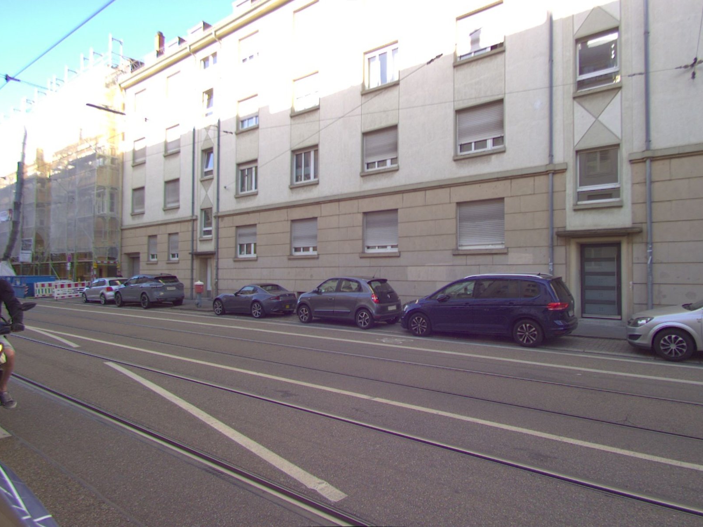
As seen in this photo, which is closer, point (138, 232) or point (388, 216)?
point (388, 216)

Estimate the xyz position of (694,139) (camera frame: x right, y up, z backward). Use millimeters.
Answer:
(8921, 3118, -11302)

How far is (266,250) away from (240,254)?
2.48m

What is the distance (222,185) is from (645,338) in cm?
2047

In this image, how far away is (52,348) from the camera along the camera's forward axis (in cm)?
896

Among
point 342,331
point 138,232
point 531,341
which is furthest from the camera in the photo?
point 138,232

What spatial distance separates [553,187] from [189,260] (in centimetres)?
1991

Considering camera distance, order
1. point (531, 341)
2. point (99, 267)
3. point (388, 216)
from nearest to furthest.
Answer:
point (531, 341) → point (388, 216) → point (99, 267)

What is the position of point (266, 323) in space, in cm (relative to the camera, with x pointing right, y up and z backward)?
(-288, -197, -1494)

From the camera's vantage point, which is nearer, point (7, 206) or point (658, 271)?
point (658, 271)

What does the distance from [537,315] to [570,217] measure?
471 centimetres

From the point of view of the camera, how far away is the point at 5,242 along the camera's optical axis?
4093cm

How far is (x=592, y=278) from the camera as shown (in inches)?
517

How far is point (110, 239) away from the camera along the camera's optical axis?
31818 millimetres

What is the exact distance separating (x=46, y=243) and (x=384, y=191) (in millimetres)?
30738

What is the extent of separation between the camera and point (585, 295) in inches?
519

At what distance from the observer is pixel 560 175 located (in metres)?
13.2

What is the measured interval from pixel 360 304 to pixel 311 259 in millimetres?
6935

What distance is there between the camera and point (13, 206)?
39.8 metres

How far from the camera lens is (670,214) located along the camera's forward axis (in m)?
11.6

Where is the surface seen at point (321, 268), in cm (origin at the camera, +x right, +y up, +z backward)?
(-131, -23, -1913)

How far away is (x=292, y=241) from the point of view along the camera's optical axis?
67.1ft

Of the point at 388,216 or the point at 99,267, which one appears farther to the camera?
the point at 99,267
